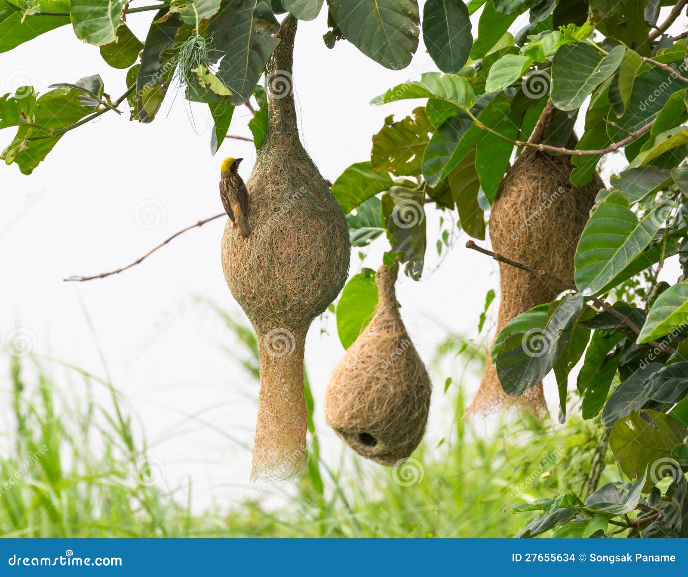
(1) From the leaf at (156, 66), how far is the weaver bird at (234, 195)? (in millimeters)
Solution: 268 mm
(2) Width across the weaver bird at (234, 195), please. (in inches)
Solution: 1.9 in
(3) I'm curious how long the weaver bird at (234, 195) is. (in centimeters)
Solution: 14.1 cm
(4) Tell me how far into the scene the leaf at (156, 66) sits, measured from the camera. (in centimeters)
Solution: 171.2 cm
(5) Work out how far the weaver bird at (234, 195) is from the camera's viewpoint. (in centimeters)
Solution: 186.6 cm
